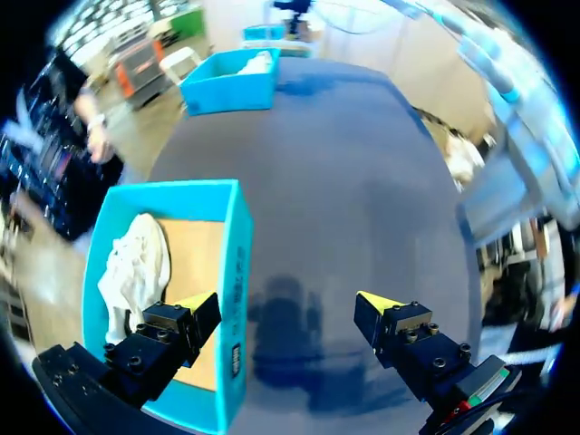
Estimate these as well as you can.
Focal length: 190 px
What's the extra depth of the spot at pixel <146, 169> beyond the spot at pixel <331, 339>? 114.1 centimeters
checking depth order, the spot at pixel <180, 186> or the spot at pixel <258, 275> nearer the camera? the spot at pixel <180, 186>
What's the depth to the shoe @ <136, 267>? 25.0 centimeters
